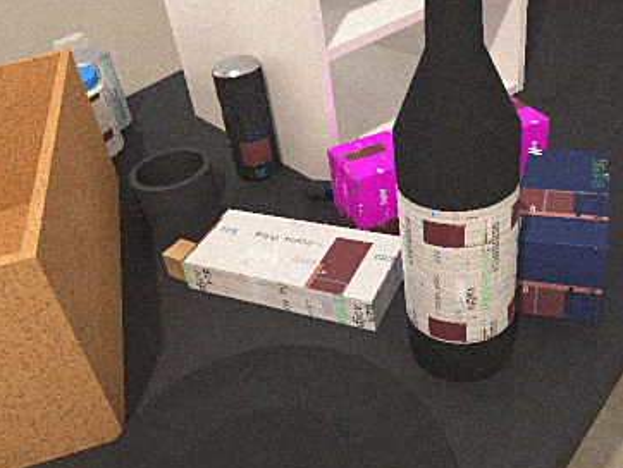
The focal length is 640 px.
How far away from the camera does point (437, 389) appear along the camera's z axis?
46.4 cm

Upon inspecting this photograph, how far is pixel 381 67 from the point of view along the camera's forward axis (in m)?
0.916

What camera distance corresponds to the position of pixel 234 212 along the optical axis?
2.056 ft

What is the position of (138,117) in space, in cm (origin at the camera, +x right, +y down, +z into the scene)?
(-25.4, -17.1, 93.1)

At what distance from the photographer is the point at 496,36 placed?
80.2 cm

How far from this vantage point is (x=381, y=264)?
532 millimetres

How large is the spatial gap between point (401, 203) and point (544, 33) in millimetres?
684

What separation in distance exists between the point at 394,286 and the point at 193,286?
185 millimetres

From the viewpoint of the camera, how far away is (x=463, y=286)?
41.1cm

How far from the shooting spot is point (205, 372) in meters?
0.489

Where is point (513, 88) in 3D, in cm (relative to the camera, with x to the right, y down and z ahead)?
(25.6, -18.4, 81.0)

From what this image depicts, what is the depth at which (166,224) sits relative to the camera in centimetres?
67.9
